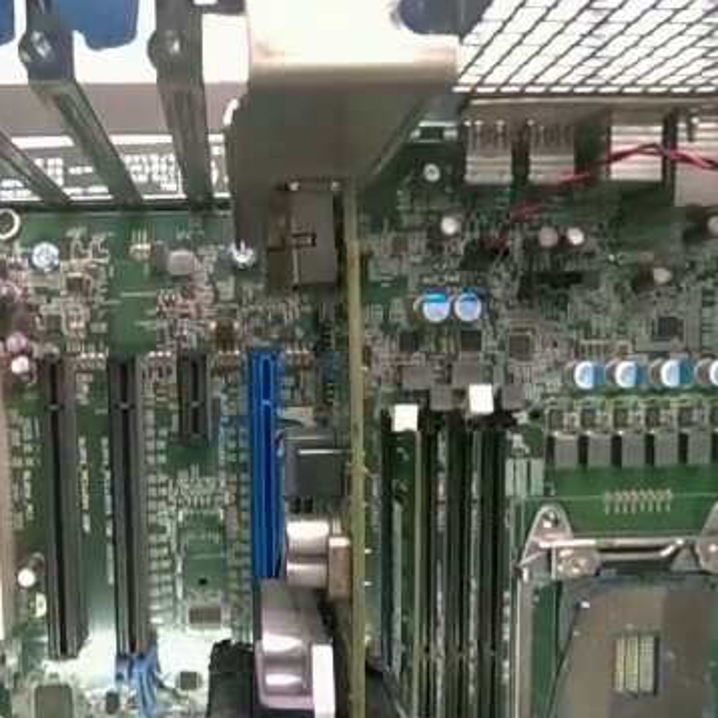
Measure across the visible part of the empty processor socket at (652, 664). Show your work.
Physical size: about 5.0 cm
Opposite edges: (559, 658), (713, 668)
Size in the image = sqrt((713 - 559)^2 + (668 - 658)^2) = 154 px
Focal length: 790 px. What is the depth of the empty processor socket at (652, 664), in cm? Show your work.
Depth = focal length * physical size / size in the image = 790 * 5.0 / 154 = 25.6 cm
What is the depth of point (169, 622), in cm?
24.2
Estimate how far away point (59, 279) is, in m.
0.233
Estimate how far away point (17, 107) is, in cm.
14.1
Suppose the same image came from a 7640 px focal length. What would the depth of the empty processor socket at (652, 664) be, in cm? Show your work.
Depth = focal length * physical size / size in the image = 7640 * 5.0 / 154 = 248.1 cm
